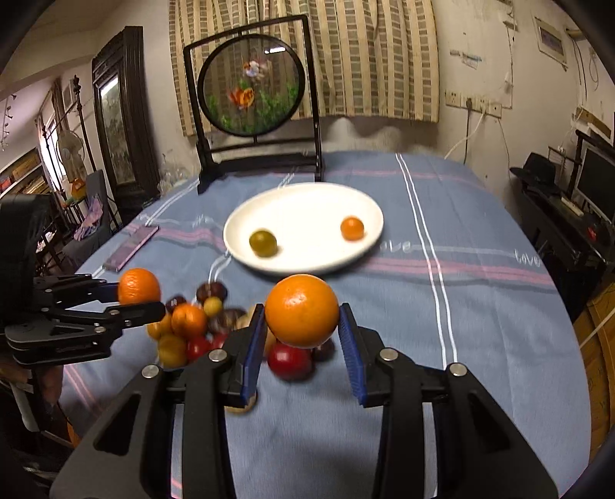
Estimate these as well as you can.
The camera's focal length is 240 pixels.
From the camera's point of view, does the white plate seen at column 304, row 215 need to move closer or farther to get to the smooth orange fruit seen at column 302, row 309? Closer
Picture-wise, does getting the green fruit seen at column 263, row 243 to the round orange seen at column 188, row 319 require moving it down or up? Down
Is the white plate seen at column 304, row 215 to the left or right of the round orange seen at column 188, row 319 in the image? Right
